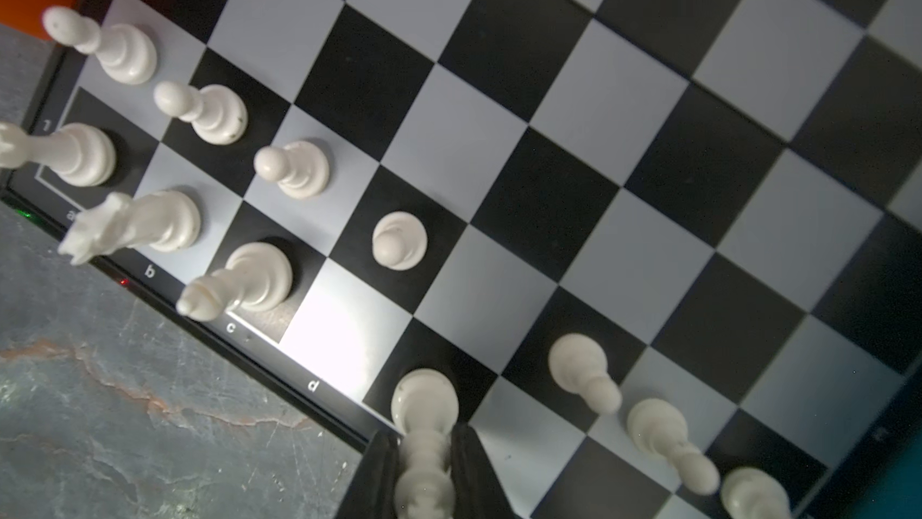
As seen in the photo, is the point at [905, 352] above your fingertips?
yes
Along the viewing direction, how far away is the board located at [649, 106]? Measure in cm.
10.2
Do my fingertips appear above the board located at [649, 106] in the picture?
no
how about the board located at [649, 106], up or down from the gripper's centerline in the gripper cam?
up
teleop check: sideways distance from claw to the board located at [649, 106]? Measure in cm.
6.5 right
